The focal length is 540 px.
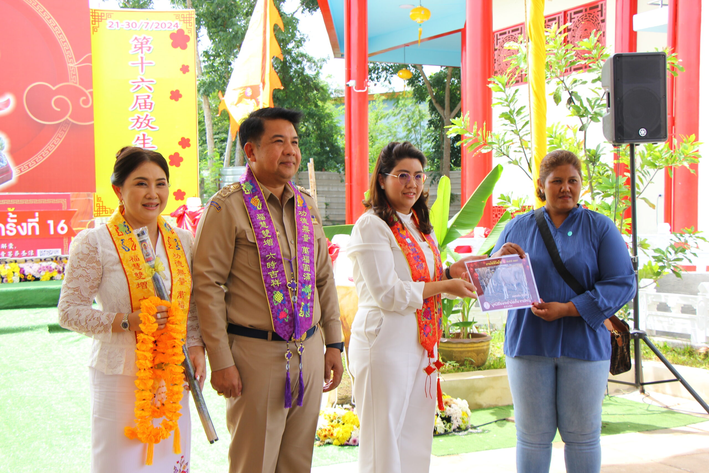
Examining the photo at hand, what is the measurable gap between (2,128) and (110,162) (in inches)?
64.5

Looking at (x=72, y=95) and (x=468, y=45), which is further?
(x=72, y=95)

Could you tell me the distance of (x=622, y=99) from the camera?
3930 mm

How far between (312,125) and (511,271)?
76.5ft

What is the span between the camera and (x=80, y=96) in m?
8.70

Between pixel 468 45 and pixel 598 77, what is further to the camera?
pixel 468 45

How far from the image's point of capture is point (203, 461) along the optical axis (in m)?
3.22

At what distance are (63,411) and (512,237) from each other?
3569 millimetres

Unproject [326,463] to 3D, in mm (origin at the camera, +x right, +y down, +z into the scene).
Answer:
(-169, 1366, 3264)

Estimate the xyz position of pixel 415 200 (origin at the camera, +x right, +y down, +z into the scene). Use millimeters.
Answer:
(272, -160, 2402)

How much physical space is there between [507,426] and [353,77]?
6.58 meters

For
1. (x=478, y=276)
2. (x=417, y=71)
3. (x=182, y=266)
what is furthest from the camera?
(x=417, y=71)

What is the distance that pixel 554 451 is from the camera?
3.42 m

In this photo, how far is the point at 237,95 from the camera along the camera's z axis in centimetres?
704

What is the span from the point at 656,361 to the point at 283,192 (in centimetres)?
451

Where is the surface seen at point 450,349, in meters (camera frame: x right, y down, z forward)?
(0.82, 0.95, 4.59)

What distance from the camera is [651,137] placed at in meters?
3.90

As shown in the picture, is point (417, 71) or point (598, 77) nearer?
point (598, 77)

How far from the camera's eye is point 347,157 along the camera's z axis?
9156 millimetres

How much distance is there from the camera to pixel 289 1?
958 inches

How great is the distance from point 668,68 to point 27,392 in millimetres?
6170

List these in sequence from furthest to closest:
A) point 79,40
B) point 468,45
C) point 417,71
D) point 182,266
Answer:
1. point 417,71
2. point 79,40
3. point 468,45
4. point 182,266

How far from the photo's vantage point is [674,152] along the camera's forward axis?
4832mm
